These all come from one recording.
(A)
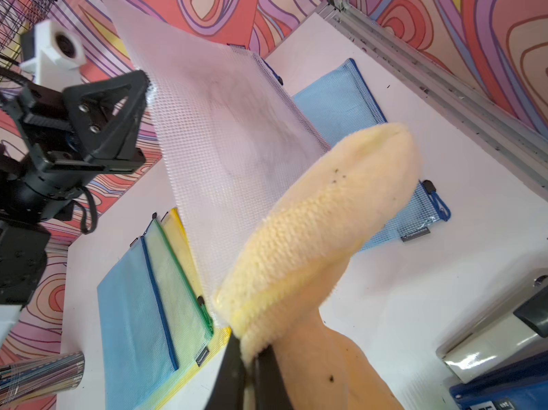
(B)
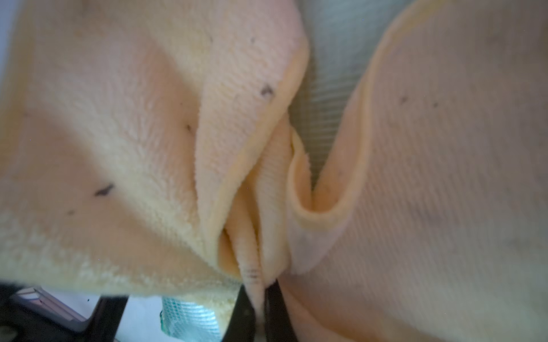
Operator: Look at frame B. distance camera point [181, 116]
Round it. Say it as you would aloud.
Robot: Seven centimetres.
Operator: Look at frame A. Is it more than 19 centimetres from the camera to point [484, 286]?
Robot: Yes.
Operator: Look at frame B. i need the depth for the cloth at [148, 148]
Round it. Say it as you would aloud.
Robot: Six centimetres.
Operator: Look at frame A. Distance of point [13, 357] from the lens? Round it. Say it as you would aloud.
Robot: Fifty-nine centimetres.
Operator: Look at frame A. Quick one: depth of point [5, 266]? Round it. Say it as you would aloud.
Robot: Twenty centimetres.
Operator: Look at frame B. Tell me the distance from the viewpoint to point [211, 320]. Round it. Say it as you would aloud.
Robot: Twelve centimetres.
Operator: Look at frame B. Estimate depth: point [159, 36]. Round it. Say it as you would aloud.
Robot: Six centimetres.
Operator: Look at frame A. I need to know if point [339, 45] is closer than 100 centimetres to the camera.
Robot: Yes.
